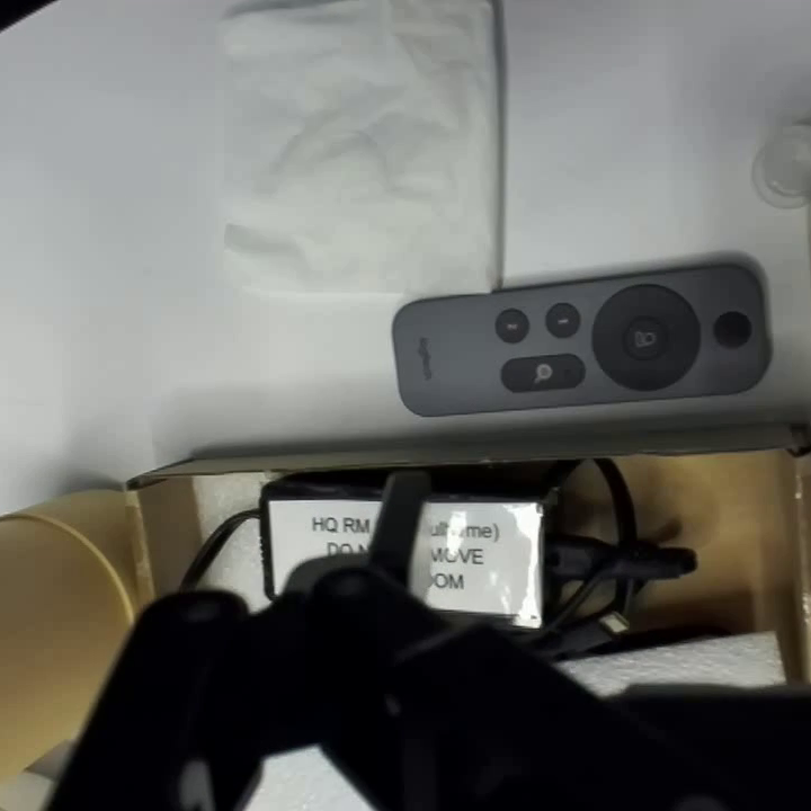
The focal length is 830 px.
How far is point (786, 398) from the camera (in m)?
0.30
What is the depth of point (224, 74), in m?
0.33
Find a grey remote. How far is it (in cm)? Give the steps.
Location: (581, 339)
Edge pixels: (395, 362), (766, 323)
Span in pixels = √((766 − 395)² + (362 − 323)²) = 373 px
Real span ≈ 14.1 cm
Distance from the camera = focal length × real span / span in pixels = 830 × 14.1 / 373 = 31.4 cm
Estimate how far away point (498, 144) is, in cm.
30.8
